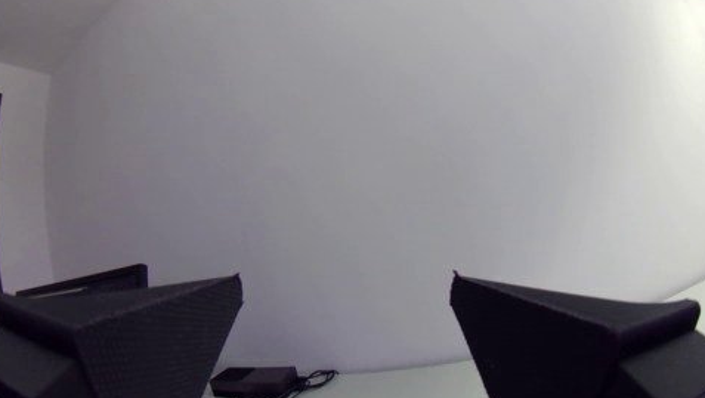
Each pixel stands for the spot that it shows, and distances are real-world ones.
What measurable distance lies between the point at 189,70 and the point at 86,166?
76.9 cm

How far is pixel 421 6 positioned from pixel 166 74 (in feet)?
3.02

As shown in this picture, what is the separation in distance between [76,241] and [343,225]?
1.46 metres

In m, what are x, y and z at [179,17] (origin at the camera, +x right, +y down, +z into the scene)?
(-0.668, -0.707, 1.042)

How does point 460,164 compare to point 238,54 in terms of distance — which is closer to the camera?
point 460,164

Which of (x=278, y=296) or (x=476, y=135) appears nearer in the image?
(x=476, y=135)

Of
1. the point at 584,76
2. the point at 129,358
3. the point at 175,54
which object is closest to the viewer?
the point at 129,358

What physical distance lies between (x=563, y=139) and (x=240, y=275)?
0.98 m

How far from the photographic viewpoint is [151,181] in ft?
3.49

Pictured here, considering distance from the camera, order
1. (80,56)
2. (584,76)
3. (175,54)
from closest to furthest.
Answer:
(584,76) < (175,54) < (80,56)

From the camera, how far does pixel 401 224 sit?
2.696 feet

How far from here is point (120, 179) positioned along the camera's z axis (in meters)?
1.12

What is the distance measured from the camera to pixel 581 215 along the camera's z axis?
0.69 metres

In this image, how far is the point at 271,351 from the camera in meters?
0.93

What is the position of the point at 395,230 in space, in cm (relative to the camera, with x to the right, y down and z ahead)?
(10.6, 7.7, 82.6)

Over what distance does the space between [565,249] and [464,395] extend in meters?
0.42

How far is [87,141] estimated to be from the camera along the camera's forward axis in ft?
3.96

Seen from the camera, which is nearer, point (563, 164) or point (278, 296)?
point (563, 164)

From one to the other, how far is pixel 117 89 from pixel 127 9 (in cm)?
44.3

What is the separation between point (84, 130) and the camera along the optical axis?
3.984 ft

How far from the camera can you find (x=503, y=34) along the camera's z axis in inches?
29.11

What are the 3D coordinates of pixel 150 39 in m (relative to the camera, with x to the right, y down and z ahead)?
(-0.826, -0.654, 1.081)

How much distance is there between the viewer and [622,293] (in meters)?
0.64
